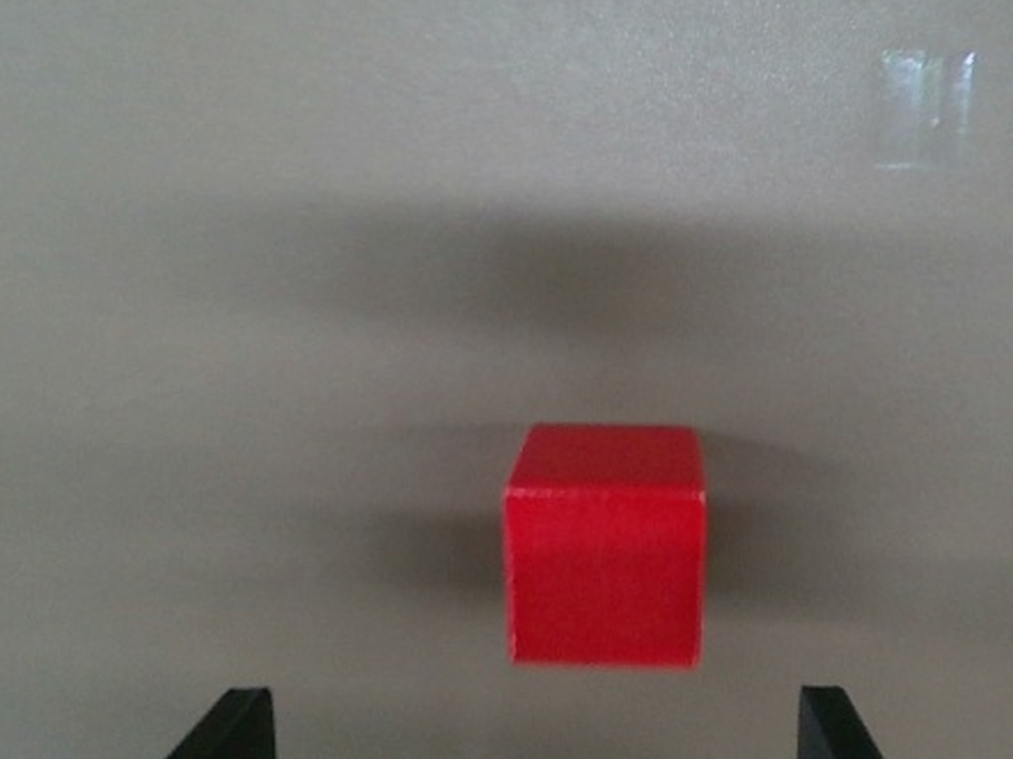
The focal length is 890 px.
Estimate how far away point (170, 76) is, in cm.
24.0
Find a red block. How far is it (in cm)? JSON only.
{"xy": [603, 501], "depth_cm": 21.5}
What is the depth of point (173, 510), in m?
0.272
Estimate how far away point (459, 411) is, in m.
0.260
